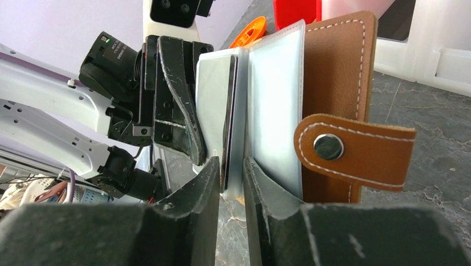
side offset the brown leather at column 371, row 164: Right by 5.0 centimeters
camera range to the brown leather at column 371, row 164: 8.5 centimeters
